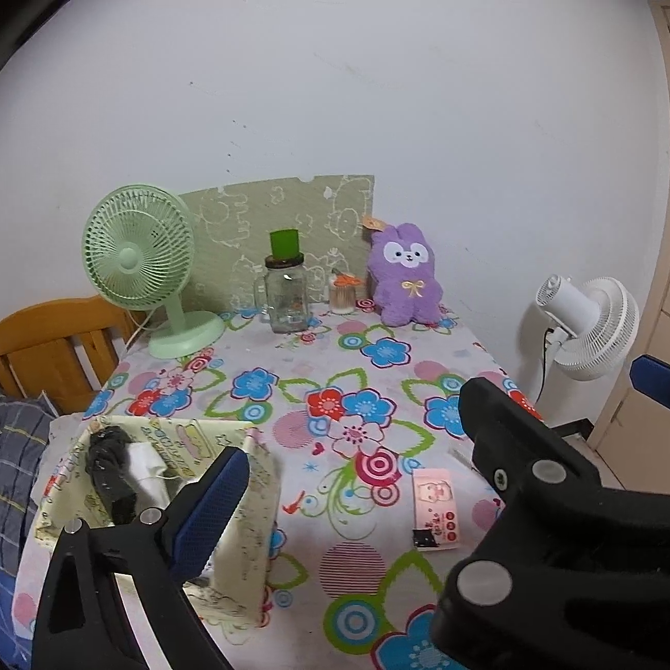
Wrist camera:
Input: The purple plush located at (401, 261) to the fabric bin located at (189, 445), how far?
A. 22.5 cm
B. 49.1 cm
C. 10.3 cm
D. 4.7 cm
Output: B.
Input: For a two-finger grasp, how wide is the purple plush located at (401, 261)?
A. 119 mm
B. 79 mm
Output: A.
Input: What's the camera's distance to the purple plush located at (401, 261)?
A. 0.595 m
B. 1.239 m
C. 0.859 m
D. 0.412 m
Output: A.
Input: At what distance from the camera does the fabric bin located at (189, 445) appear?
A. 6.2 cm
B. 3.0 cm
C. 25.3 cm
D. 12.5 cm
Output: C.
